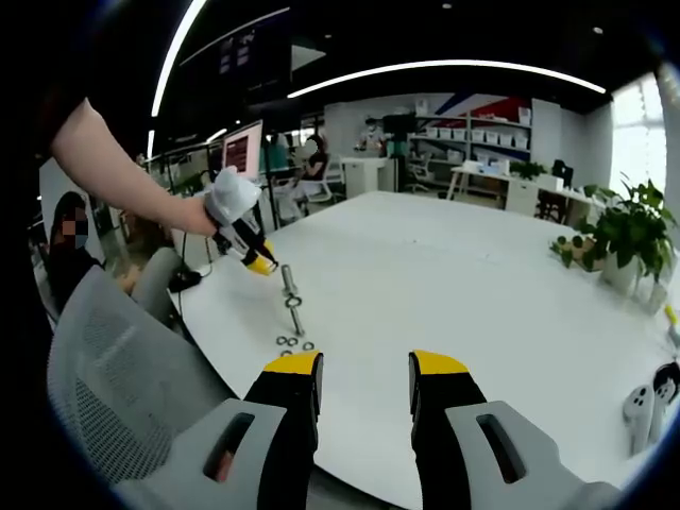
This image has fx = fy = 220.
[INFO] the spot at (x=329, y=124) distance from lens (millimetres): 5493
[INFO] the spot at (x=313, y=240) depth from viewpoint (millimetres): 714
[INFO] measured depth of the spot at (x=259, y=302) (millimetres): 441
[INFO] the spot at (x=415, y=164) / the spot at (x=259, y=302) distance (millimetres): 4996
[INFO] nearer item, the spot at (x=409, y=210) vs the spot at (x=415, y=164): spot at (x=409, y=210)
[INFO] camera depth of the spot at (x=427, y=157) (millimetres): 4663
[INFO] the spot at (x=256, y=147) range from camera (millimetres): 710
